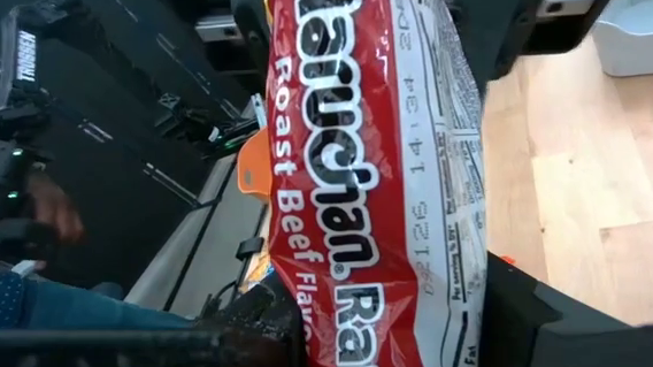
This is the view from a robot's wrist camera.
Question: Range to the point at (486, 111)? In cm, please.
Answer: Depth: 48.4 cm.

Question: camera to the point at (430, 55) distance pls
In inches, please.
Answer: 2.7 in or so.

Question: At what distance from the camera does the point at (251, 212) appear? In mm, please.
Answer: Roughly 2279 mm from the viewpoint.

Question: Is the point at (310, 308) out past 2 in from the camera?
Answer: yep

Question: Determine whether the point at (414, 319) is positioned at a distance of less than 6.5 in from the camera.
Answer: yep

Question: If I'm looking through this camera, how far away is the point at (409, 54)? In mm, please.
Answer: Looks like 66 mm.

